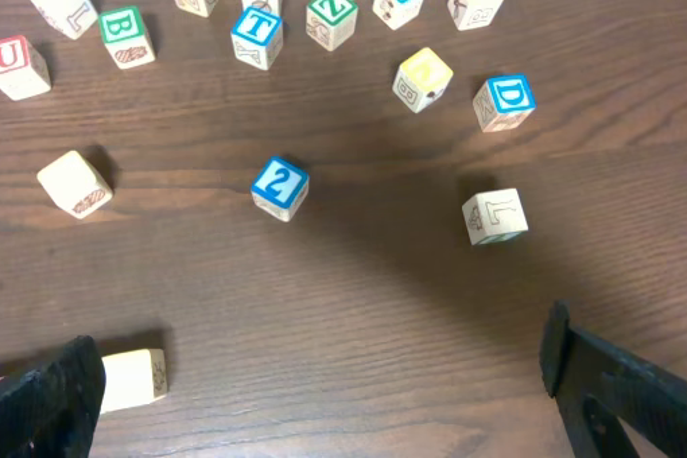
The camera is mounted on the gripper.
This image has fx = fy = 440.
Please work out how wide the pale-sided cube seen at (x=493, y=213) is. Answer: 3.8 centimeters
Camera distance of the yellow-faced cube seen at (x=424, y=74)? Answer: 32.4 centimeters
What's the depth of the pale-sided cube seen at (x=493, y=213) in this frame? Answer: 29.3 centimeters
